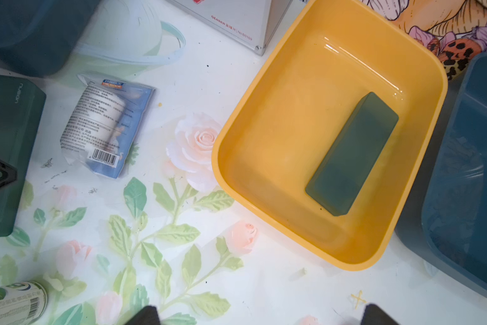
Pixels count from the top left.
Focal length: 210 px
Q1. Gripper frame: the yellow bin at column 224, row 151's up/down offset from the tool axis (centimetres)?
A1. up by 0.7

Q2. teleop check: sideways distance from claw to the yellow bin at column 224, row 151 (centimetres)?
A2. left by 4.8

Q3. What's the along-axis gap between the gripper tips and the yellow bin at column 224, row 151 (centimetres)?
A3. 20.9

